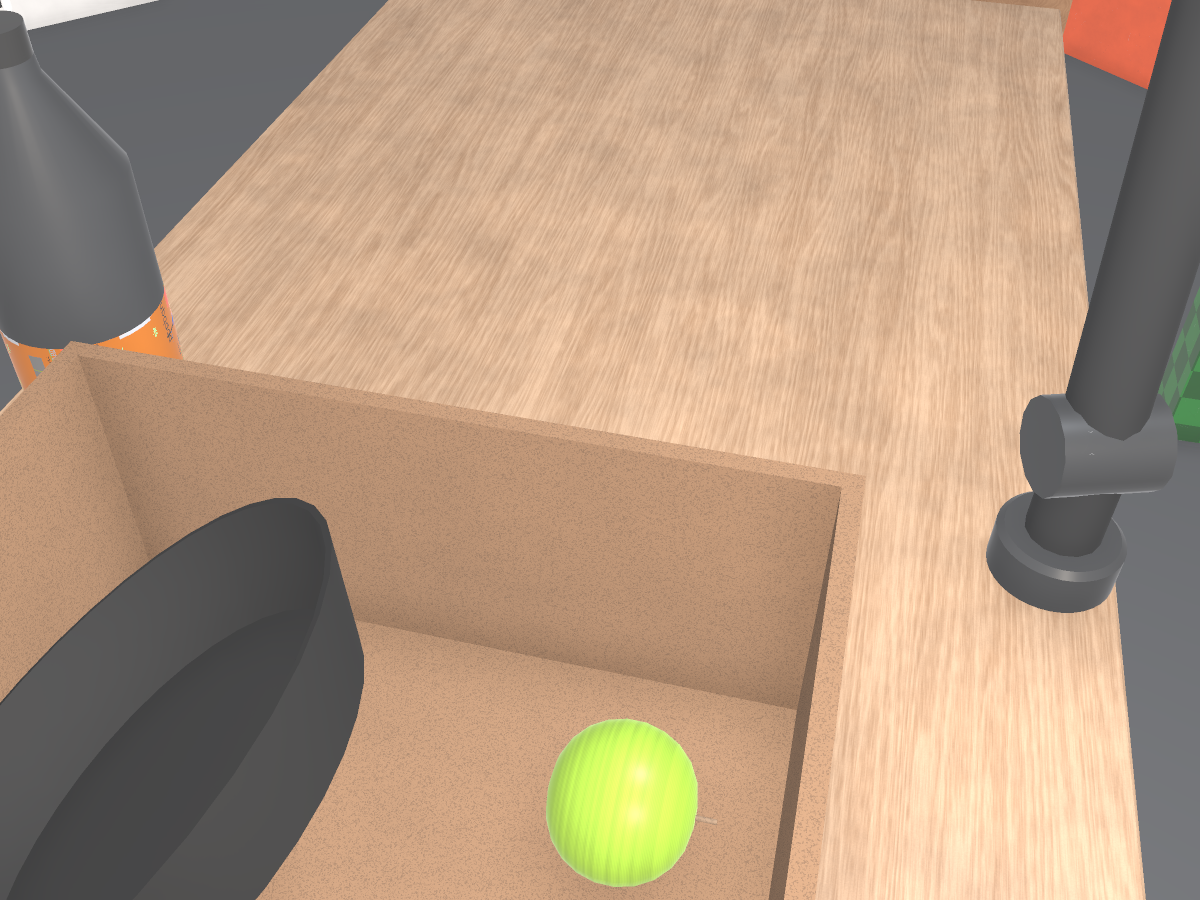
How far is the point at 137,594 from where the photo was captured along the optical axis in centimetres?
55.7

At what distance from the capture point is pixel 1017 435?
830 millimetres

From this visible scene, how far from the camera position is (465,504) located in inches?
24.10

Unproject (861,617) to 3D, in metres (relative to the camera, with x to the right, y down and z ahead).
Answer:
(0.152, 0.098, 0.709)

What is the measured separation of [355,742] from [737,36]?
94.0 cm

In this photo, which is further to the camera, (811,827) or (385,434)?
(385,434)

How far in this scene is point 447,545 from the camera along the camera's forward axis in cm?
63.6

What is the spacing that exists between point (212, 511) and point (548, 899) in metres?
0.27

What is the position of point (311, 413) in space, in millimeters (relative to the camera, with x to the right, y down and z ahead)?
(-141, -18, 596)

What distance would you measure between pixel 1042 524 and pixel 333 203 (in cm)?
64.6

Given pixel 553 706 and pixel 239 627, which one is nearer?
pixel 239 627

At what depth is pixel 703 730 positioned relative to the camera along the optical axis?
25.44 inches

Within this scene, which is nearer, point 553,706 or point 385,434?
point 385,434

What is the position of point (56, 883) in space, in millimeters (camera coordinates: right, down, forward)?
(-215, 171, 481)

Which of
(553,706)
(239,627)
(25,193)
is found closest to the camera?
(239,627)

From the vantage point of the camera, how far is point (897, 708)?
66.2 cm

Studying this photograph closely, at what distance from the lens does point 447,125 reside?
115.1cm

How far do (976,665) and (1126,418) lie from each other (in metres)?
0.16

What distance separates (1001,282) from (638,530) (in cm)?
50.9

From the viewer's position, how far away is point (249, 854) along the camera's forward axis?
1.262 feet

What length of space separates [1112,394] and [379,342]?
0.51 m

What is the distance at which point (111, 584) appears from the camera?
26.55 inches

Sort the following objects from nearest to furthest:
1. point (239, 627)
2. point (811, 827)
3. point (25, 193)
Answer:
point (811, 827) → point (239, 627) → point (25, 193)
